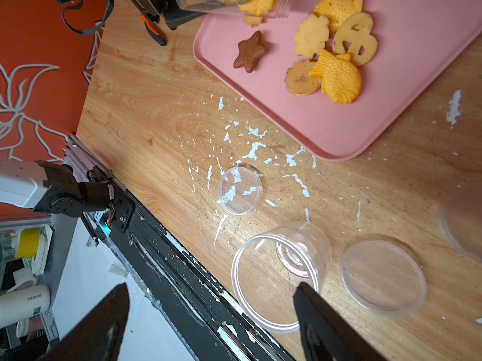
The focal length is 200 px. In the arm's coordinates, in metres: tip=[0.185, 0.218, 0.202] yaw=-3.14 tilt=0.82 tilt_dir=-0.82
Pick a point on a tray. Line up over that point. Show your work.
Tray: at (424, 32)
Spot straight below the gripper: (306, 237)
Error right in the picture ~ 0.114 m
Error up in the picture ~ 0.192 m
Picture right, in the arm's axes = (cos(yaw), sin(yaw)) = (cos(-3.14), sin(-3.14)) = (-1.000, -0.002)
Picture up, in the arm's axes = (-sin(yaw), cos(yaw)) = (0.002, -1.000)
Move = error right * picture right + error up * picture up = 0.114 * (-1.000, -0.002) + 0.192 * (0.002, -1.000) = (-0.114, -0.192) m
Target = tip + move = (0.185, 0.218) + (-0.114, -0.192) = (0.071, 0.026) m
Distance to move = sqrt((-0.114)**2 + (-0.192)**2) = 0.223 m
Lined up before the move (within 0.02 m)? 0.223 >= 0.02, so no
